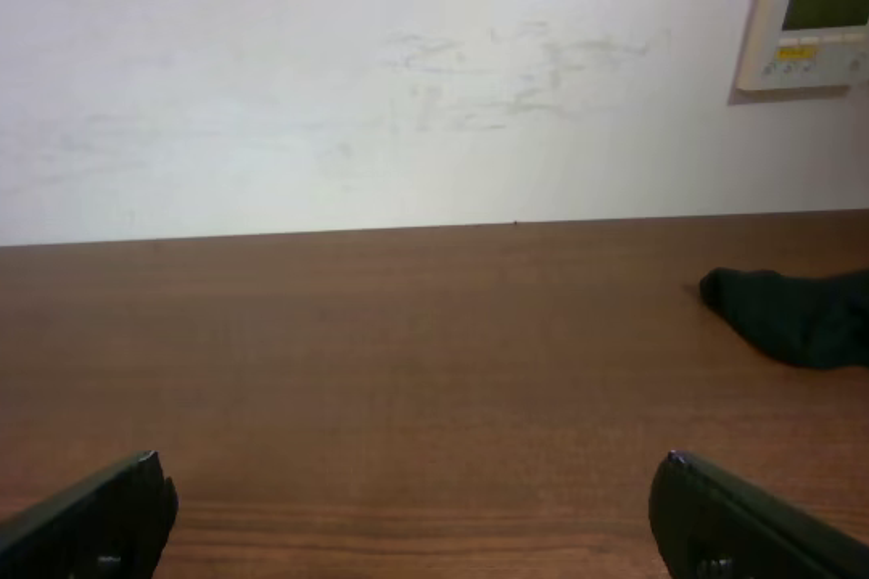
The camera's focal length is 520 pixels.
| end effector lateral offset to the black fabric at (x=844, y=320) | 31.8 cm to the right |
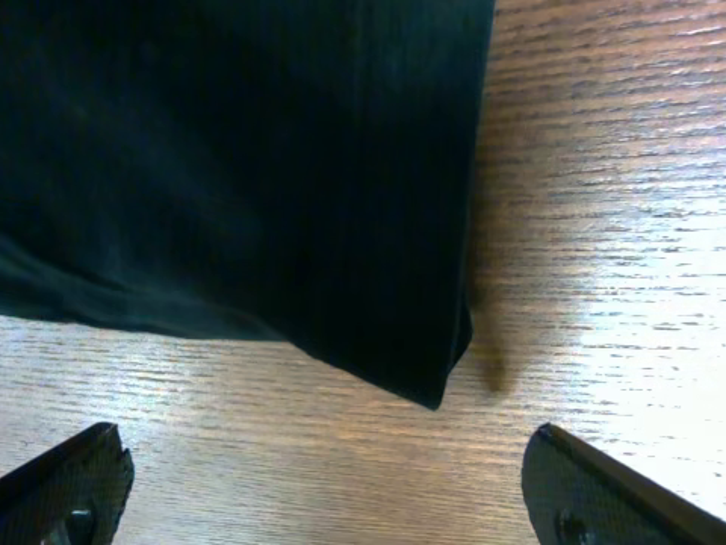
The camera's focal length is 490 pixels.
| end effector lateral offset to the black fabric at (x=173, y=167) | 3.1 cm to the left |
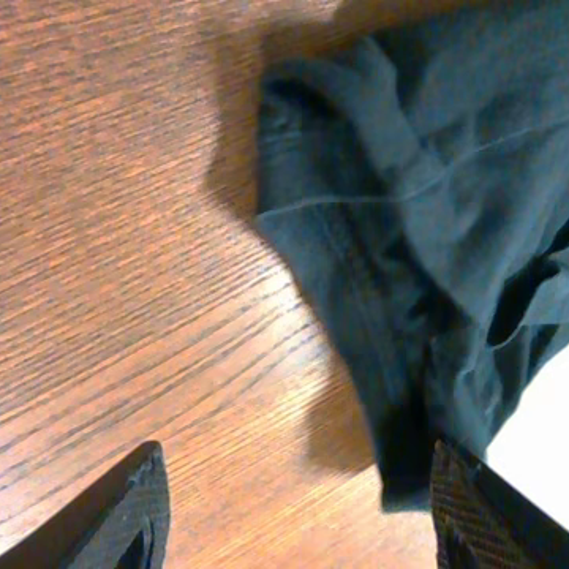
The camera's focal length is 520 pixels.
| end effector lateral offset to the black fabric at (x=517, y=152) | 6.7 cm to the right |
